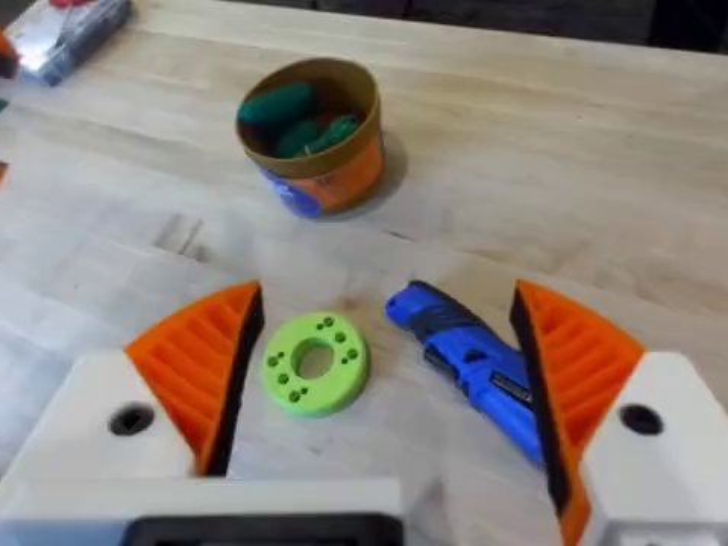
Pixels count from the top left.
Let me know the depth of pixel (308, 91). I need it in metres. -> About 0.550 metres
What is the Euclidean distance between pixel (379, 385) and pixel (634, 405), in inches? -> About 14.0 inches
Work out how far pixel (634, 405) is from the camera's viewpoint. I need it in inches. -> About 5.1 inches
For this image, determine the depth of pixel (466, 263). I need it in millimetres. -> About 514 millimetres
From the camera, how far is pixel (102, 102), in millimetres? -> About 755 millimetres
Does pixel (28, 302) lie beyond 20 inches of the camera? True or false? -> True
